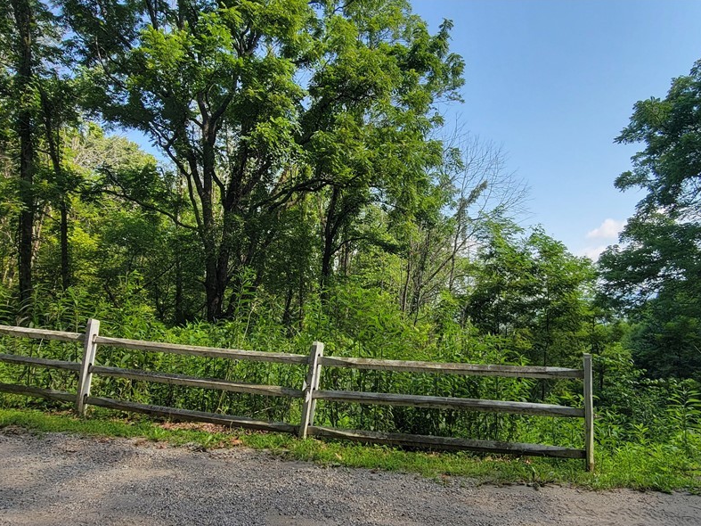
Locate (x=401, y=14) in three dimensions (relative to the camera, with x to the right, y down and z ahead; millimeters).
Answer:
(2319, -10615, 17652)

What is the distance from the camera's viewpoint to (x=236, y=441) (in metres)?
4.98

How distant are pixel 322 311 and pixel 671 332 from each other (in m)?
12.1

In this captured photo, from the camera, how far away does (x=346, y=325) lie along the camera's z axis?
25.4 ft

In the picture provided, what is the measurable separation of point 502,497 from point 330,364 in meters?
2.31

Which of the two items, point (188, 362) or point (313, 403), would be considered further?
point (188, 362)

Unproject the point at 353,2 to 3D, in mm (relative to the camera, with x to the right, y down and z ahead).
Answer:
(273, -10669, 17200)

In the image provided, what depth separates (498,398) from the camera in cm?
490

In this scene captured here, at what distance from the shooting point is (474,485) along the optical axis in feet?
12.1

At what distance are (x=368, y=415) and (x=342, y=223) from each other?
13.4 m

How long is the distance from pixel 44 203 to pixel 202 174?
4.87 m

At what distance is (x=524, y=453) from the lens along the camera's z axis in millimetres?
4127

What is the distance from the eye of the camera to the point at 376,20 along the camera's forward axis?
17021 mm

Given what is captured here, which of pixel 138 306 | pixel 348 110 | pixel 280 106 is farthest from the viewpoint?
pixel 348 110

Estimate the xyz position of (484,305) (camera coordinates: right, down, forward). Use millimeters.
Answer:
(3930, 1224, 11544)

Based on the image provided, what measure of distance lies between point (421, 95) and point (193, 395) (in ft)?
44.9

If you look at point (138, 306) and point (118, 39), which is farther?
point (118, 39)

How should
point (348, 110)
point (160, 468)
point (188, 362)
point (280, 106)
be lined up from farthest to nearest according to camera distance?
point (348, 110)
point (280, 106)
point (188, 362)
point (160, 468)

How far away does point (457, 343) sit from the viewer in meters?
5.98

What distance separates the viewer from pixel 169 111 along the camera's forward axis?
1354cm

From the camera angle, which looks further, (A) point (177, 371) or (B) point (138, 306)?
(B) point (138, 306)

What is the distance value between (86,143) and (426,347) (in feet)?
81.0

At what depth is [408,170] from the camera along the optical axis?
14343 millimetres
